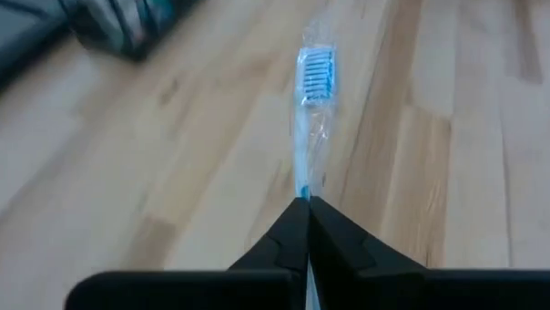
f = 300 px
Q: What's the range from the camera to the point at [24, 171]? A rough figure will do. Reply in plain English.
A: About 233 millimeters.
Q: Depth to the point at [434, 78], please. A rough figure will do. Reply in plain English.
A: Somewhere near 292 millimeters.
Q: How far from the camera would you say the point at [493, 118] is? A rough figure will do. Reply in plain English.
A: Roughly 264 millimeters from the viewpoint.
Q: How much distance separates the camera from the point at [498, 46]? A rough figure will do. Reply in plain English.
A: The depth is 321 millimeters.
